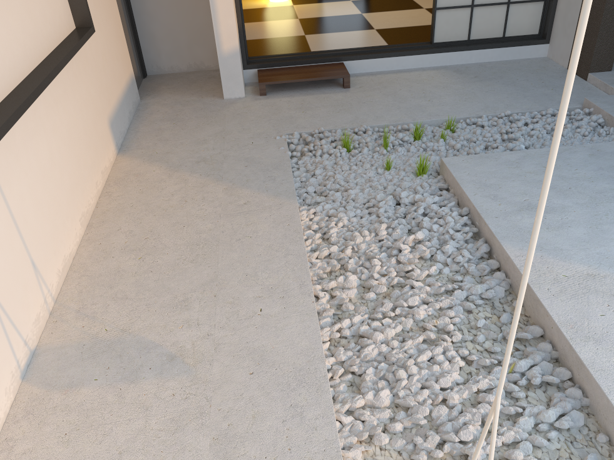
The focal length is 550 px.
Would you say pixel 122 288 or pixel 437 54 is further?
pixel 437 54

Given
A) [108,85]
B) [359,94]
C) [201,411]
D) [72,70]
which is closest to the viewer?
[201,411]

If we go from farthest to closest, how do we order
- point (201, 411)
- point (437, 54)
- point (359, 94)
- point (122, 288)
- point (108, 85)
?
point (437, 54) → point (359, 94) → point (108, 85) → point (122, 288) → point (201, 411)

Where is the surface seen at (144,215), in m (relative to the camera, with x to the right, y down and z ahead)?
(-0.84, -0.07, 2.90)

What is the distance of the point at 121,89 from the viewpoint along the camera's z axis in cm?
391

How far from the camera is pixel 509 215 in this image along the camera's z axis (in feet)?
8.43

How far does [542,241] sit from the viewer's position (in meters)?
2.38

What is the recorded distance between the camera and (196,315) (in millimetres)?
2184

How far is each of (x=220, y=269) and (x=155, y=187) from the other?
0.95 meters

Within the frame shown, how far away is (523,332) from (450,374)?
0.40m

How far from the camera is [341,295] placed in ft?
7.50

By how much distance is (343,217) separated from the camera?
2.78 meters

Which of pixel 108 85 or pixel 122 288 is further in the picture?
pixel 108 85

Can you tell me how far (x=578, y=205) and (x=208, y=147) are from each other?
218 centimetres

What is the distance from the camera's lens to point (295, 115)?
3985mm

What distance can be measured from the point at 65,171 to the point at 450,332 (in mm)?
1892

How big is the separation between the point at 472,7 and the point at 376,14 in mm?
1467

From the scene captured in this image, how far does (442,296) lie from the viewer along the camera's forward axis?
88.8 inches

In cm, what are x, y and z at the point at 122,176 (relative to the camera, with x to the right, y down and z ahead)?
(-108, -31, 330)

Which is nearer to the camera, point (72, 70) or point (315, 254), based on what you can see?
point (315, 254)

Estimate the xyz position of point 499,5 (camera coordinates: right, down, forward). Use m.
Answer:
(1.57, -1.81, 4.67)

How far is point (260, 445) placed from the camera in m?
1.64

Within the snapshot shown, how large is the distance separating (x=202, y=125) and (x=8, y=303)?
2.24 metres
